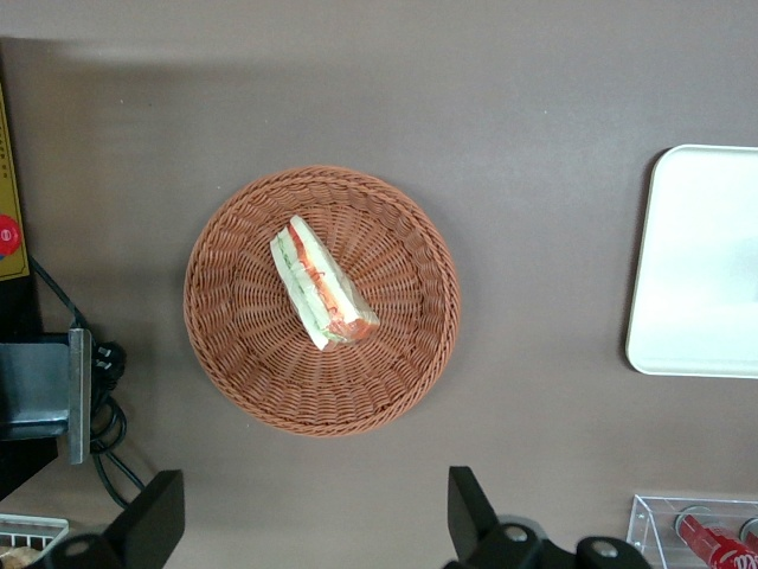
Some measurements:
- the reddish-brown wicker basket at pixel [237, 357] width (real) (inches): 11.4
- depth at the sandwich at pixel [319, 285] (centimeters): 43.4
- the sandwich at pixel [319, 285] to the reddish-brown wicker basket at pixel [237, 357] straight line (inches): 6.5
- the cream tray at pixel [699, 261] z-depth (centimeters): 53.3
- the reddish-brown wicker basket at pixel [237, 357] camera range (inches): 20.8
